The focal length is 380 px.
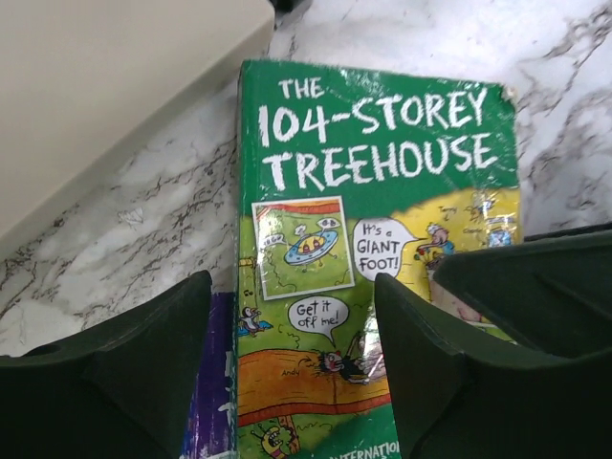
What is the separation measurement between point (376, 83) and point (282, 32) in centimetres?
6.0

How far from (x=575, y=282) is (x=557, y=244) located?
0.014 meters

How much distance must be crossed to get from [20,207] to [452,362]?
0.537 feet

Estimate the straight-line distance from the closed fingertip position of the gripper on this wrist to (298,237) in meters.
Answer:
0.018

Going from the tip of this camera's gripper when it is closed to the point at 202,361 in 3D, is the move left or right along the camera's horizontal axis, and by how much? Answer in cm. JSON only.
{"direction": "left", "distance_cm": 3.7}

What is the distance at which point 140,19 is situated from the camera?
0.150m

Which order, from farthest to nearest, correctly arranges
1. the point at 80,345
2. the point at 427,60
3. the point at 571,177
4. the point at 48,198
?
the point at 571,177
the point at 427,60
the point at 48,198
the point at 80,345

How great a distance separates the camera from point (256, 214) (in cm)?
14.8

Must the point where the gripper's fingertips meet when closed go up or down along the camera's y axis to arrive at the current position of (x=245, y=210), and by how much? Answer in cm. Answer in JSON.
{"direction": "up", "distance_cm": 2.8}

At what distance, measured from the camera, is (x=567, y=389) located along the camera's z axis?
0.142 ft

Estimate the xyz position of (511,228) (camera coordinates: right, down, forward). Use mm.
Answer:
(94, -3, 173)

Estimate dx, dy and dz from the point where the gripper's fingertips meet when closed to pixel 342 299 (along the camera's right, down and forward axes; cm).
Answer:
(2.0, 0.8, 0.4)

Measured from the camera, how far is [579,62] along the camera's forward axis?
0.738 ft

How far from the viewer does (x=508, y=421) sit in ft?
0.181

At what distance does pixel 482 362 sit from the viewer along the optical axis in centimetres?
6.0

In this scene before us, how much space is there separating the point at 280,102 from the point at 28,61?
99 mm

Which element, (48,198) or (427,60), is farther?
(427,60)

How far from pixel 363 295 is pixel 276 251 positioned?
1.61 inches

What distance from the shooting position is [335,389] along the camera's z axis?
147 millimetres

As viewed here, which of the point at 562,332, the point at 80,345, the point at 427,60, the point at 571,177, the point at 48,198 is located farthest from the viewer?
the point at 571,177

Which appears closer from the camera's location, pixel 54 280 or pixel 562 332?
pixel 562 332

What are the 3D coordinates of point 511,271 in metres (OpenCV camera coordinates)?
(0.073, 0.013, 0.135)

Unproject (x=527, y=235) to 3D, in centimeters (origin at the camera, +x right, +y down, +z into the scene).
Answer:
(13.1, 0.1, 22.3)

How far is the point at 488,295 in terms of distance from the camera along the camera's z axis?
140mm

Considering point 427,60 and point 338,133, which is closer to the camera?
point 338,133

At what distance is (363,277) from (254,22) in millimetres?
118

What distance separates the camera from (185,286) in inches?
4.94
